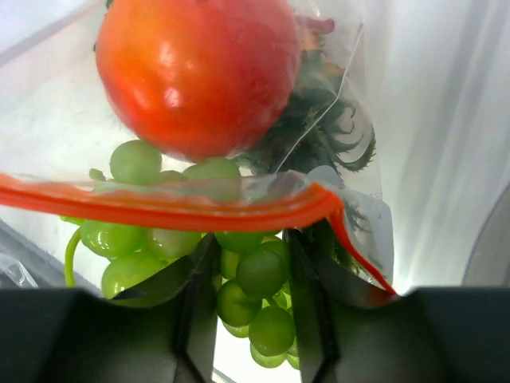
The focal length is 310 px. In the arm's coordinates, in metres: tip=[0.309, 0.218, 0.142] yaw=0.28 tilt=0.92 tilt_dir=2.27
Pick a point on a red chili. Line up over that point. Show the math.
Red chili: at (324, 27)
Going straight down, the gripper lands at: (327, 210)
Error right in the picture ≈ 0.001 m
Error up in the picture ≈ 0.145 m
Picture right, in the arm's axes = (cos(yaw), sin(yaw)) = (cos(0.28), sin(0.28)) = (0.961, 0.276)
Picture up, in the arm's axes = (-sin(yaw), cos(yaw)) = (-0.276, 0.961)
Move = error right × picture right + error up × picture up = 0.001 × (0.961, 0.276) + 0.145 × (-0.276, 0.961) = (-0.039, 0.140) m
Goal = tip + move = (0.309, 0.218) + (-0.039, 0.140) = (0.270, 0.358) m
Length of the move = √((-0.039)² + 0.140²) = 0.145 m
Already lined up (within 0.02 m)? 0.145 ≥ 0.02, so no
